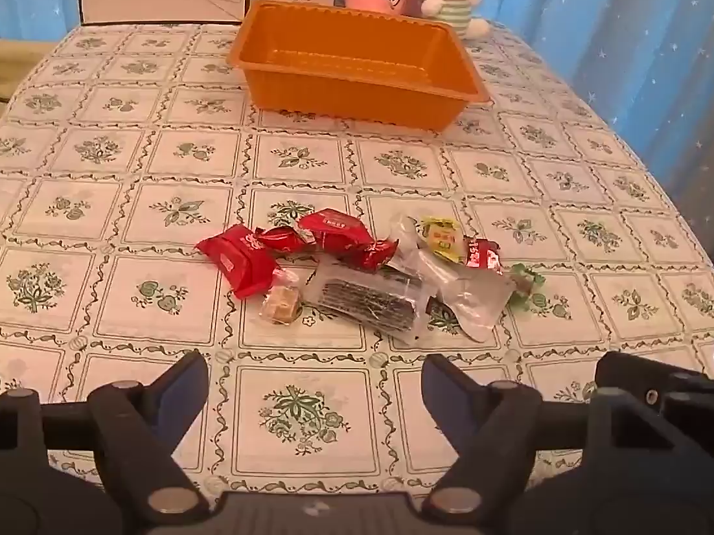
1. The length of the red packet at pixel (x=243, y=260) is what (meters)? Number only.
0.053
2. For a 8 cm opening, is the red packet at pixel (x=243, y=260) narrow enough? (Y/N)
Y
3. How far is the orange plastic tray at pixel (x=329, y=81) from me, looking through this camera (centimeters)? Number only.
46.2
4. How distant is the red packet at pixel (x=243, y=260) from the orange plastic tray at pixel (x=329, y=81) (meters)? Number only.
0.223
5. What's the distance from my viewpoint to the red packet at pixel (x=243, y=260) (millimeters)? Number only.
336
